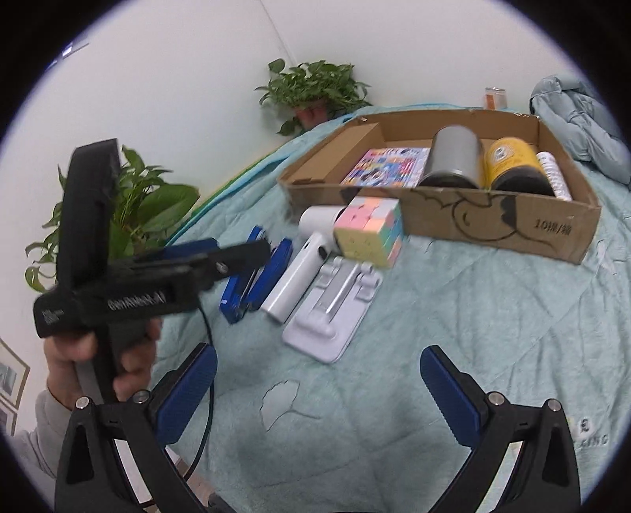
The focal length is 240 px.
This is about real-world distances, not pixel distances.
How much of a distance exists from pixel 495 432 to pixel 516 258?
0.727 ft

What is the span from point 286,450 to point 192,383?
0.128 m

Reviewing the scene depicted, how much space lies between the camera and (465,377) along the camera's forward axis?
72mm

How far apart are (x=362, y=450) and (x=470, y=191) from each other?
0.775 ft

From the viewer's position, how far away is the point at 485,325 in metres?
0.165

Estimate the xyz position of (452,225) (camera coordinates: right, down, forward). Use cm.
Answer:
(14.0, -4.6, 22.4)

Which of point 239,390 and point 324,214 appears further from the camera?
point 324,214

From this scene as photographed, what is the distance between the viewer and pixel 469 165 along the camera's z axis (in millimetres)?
206

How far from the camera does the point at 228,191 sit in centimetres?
57.1

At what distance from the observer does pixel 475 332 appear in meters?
0.165

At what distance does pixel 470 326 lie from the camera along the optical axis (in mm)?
171

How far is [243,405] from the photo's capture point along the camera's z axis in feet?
0.637

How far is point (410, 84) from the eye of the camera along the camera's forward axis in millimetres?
780

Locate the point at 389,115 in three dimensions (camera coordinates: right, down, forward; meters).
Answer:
(0.175, -0.384, 0.500)

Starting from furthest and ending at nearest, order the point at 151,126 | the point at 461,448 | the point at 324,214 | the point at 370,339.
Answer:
the point at 151,126 > the point at 324,214 > the point at 370,339 > the point at 461,448

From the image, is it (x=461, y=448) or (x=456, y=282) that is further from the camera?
(x=456, y=282)

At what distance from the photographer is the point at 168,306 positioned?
0.332 ft

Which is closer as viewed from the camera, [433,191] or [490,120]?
[433,191]

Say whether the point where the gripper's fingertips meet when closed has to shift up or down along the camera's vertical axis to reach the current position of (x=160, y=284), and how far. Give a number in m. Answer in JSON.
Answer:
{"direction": "up", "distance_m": 0.029}

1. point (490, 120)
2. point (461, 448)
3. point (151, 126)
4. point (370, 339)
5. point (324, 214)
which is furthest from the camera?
point (151, 126)

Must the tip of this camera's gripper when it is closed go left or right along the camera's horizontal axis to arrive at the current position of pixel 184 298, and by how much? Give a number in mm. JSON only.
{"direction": "left", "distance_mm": 66}

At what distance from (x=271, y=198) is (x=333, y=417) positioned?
44.2 cm

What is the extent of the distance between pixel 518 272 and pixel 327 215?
0.221 m

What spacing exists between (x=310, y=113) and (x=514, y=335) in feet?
3.742

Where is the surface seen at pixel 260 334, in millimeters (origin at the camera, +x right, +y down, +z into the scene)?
(-63, 70, 250)

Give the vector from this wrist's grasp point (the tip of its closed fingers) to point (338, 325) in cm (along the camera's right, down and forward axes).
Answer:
(1.6, 1.4, 8.5)

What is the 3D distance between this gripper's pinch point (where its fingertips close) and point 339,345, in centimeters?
8.0
